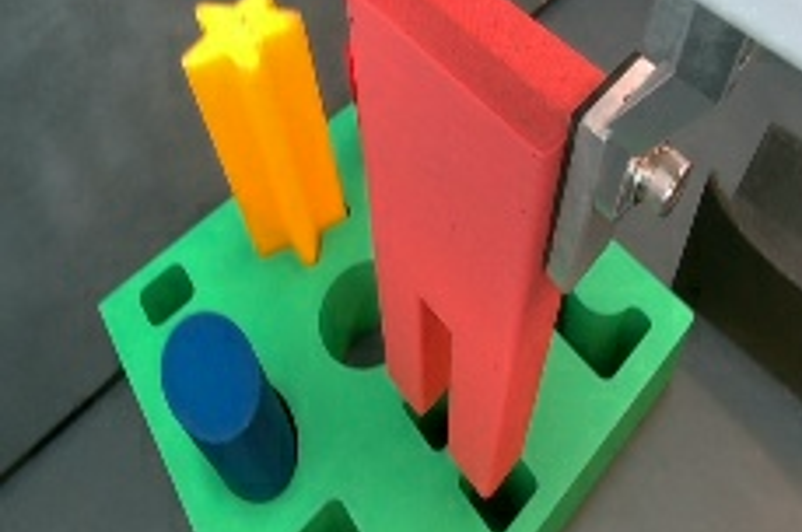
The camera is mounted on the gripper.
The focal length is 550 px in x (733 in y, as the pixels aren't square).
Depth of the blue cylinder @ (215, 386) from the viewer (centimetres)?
21.8 centimetres

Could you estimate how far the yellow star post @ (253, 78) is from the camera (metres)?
0.233 metres

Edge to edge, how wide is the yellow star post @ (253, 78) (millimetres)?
52 millimetres

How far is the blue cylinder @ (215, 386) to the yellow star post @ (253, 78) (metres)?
0.098 metres

